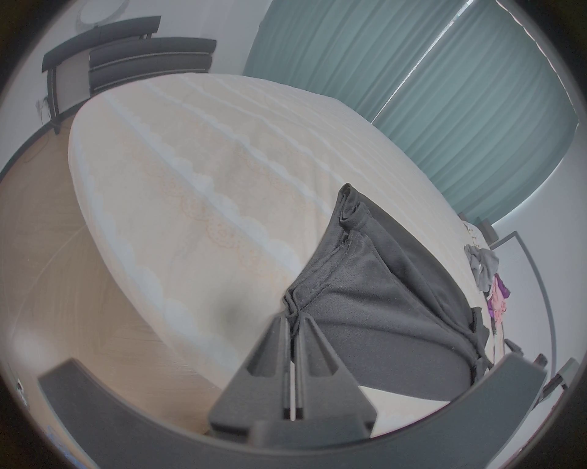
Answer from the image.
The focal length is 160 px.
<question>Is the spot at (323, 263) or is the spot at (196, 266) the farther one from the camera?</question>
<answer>the spot at (323, 263)</answer>
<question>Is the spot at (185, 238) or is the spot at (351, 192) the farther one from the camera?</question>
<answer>the spot at (351, 192)</answer>
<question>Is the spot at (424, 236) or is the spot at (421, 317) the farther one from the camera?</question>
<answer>the spot at (424, 236)</answer>
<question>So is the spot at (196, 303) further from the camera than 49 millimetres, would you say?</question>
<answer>yes</answer>
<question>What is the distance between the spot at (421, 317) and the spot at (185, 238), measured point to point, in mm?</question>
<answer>approx. 237 millimetres</answer>
